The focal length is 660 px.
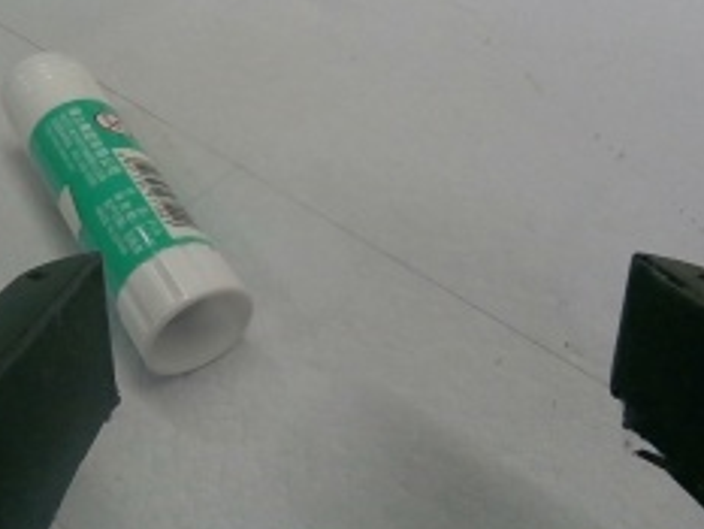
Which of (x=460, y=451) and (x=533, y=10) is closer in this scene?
(x=460, y=451)

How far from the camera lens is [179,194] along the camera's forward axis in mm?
176

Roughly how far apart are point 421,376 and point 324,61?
116mm

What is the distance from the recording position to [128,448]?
0.13 m

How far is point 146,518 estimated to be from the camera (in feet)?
0.41

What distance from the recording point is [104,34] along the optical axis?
22.1 centimetres

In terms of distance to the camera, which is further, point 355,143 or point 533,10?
point 533,10

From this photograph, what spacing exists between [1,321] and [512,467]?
0.335 ft

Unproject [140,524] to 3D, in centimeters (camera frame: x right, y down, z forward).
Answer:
(-4.1, 5.0, 12.5)

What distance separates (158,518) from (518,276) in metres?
0.10

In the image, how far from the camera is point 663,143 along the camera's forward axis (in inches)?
7.71

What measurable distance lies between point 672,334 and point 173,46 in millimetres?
185

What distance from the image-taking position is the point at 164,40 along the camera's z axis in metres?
0.22

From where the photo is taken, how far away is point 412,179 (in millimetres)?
183

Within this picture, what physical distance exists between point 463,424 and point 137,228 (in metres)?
0.08

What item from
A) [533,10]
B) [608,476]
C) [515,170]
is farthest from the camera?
[533,10]

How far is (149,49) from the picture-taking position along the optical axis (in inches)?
8.52

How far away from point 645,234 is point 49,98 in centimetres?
15.6

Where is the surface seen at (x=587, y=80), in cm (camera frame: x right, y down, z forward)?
(7.4, -5.9, 21.3)

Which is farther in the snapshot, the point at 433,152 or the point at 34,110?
the point at 433,152

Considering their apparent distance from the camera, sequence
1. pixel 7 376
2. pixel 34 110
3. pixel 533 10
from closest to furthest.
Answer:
pixel 7 376, pixel 34 110, pixel 533 10

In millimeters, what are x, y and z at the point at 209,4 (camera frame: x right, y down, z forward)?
(-52, -95, 234)

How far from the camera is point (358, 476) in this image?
0.436 feet
